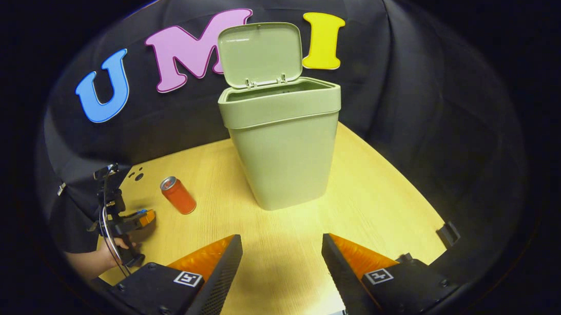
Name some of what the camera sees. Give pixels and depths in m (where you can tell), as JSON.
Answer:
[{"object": "can", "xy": [178, 195], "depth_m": 0.353}, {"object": "small black clamp", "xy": [448, 233]}, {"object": "bin", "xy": [286, 153], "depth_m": 0.286}]

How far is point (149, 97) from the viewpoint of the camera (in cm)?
41.2

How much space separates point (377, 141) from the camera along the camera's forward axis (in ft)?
2.560

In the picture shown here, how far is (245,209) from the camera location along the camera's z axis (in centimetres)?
39.9

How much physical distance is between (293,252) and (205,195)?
1.042 ft

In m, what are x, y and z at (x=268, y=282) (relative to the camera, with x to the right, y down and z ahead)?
(-0.023, 0.275, 0.232)

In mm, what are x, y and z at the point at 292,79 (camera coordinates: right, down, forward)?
(32, -227, 379)

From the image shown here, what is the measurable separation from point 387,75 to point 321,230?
78.4 centimetres

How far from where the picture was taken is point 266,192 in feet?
1.114

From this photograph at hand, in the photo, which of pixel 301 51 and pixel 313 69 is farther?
pixel 313 69

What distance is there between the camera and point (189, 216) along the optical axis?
387 mm

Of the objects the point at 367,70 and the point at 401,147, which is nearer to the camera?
the point at 367,70

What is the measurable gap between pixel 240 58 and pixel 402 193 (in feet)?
1.911

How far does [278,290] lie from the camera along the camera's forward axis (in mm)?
216

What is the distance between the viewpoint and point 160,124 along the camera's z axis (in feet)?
1.714

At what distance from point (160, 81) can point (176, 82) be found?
0.064 m

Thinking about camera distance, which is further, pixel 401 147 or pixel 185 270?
pixel 401 147

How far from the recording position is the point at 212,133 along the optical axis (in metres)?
0.646
